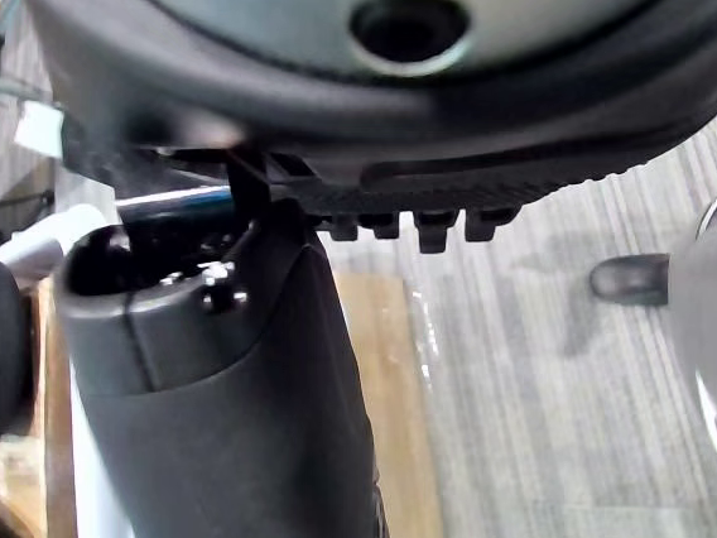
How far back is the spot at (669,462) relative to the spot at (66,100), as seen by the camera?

439 millimeters

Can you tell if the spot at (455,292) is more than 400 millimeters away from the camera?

yep

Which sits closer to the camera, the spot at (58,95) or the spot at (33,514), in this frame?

the spot at (58,95)

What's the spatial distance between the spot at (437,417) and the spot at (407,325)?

175 millimeters

